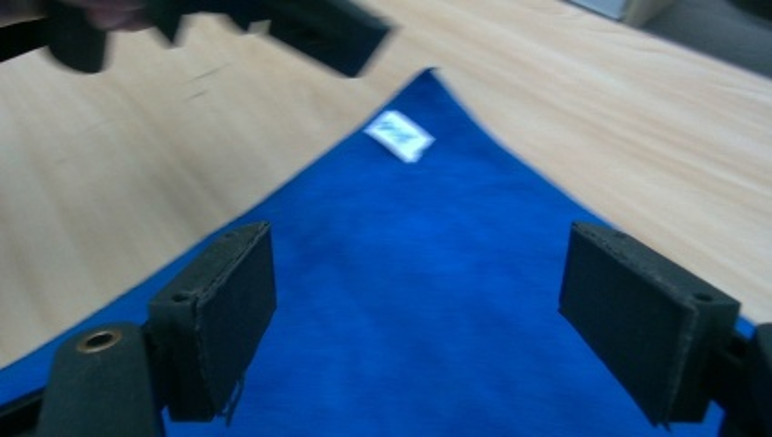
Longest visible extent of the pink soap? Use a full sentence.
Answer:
I don't see a pink soap.
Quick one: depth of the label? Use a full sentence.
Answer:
The label appears at a camera distance of 24.8 cm.
